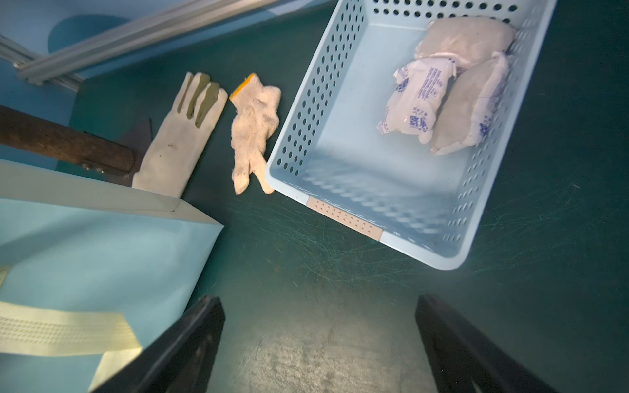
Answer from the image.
Q: Where do I need to move, side to side and up and down, to be pointing at the light blue basket at (x=308, y=112)?
A: left by 0.4 inches, up by 1.4 inches
Q: From the camera, how far is the light blue basket at (x=308, y=112)?
A: 11.7 inches
